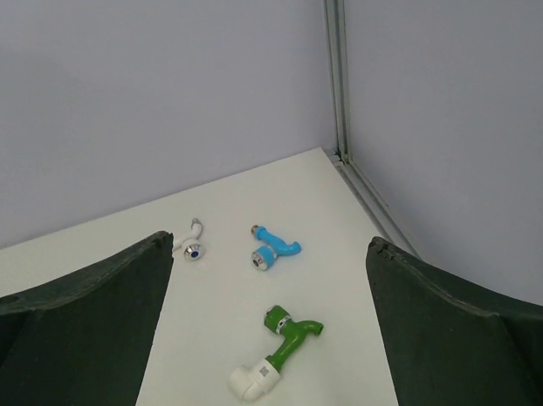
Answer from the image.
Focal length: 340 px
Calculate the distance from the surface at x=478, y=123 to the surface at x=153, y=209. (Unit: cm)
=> Estimated: 68.1 centimeters.
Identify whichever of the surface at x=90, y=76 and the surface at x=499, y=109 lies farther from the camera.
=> My answer is the surface at x=90, y=76.
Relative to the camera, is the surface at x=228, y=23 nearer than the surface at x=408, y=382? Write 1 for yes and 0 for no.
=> 0
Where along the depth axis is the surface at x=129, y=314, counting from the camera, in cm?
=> I'd estimate 10.8 centimeters.
